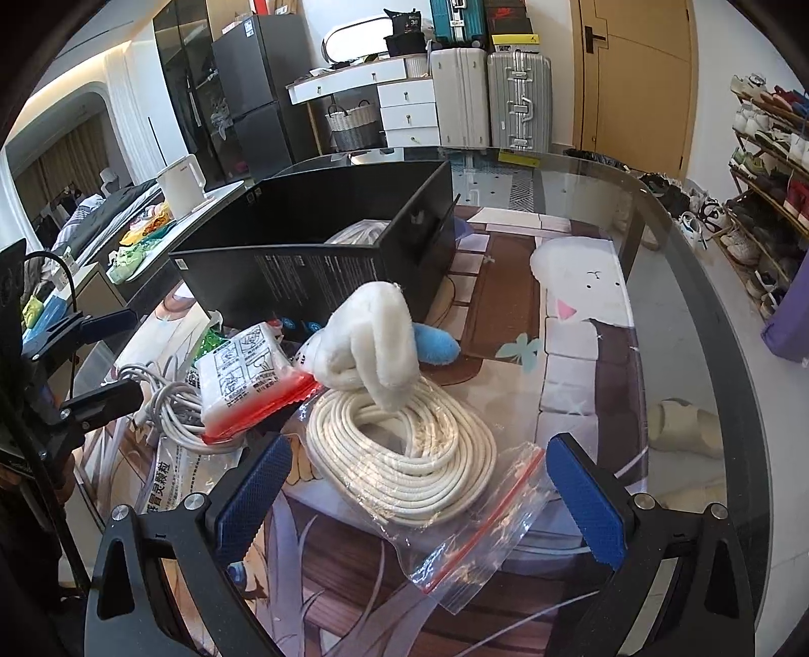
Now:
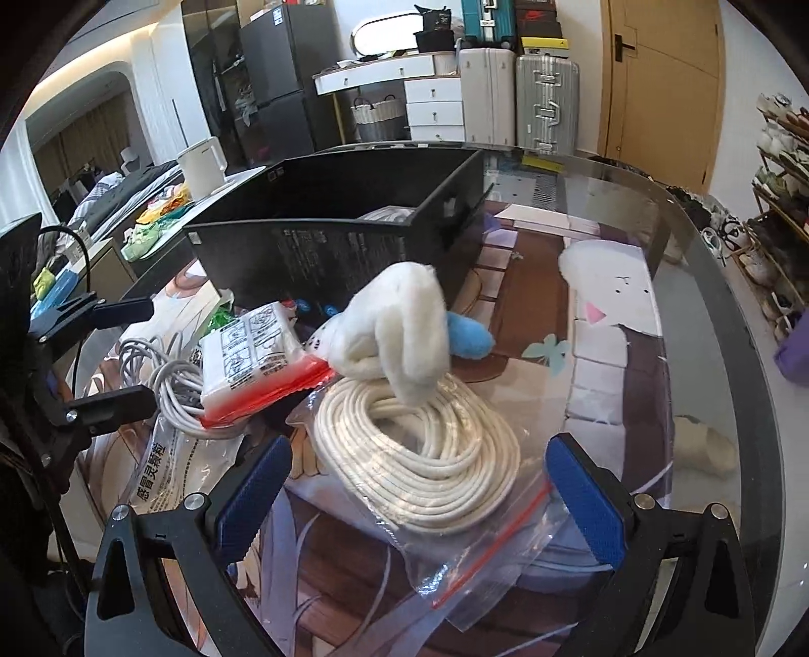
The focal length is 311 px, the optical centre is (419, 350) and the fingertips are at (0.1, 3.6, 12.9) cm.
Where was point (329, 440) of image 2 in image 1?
[320, 447]
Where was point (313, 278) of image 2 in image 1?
[295, 297]
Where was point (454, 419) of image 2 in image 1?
[432, 420]
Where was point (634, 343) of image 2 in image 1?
[605, 336]
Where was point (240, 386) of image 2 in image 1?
[236, 403]
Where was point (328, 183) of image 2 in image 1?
[304, 201]
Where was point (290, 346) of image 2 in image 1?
[279, 364]
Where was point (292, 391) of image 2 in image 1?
[284, 405]
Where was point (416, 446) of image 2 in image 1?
[401, 446]
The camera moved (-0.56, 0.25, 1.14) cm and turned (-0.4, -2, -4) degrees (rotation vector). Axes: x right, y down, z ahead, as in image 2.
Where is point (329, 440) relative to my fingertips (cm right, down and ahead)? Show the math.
Match in image 1: (320, 447)
Lens distortion: small
Corrected for the turn = (320, 447) rotated by (0.4, 2, 4) degrees = (326, 437)
Parallax in x = 326 - 329 = -3 px, too small to triangulate
Estimated depth: about 10.8 cm
Right of the camera: about -3.4 cm
Down from the camera: about 3.3 cm
Offset = (right, down, depth) - fingertips = (-3.4, 3.3, 10.8) - (0.1, 3.6, 12.9) = (-3.5, -0.3, -2.1) cm
Would the fingertips close on that exact spot? maybe
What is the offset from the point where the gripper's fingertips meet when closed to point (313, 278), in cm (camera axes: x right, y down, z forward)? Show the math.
Match in image 1: (295, 297)
Lens distortion: small
Corrected for the turn = (295, 297) rotated by (0.4, 2, 4) degrees = (311, 287)
Parallax in y = 287 - 278 = 9 px, too small to triangulate
Estimated depth: about 14.3 cm
Right of the camera: about -5.2 cm
Down from the camera: about -3.5 cm
Offset = (right, down, depth) - fingertips = (-5.2, -3.5, 14.3) - (0.1, 3.6, 12.9) = (-5.3, -7.1, 1.4) cm
Would the fingertips close on that exact spot? no
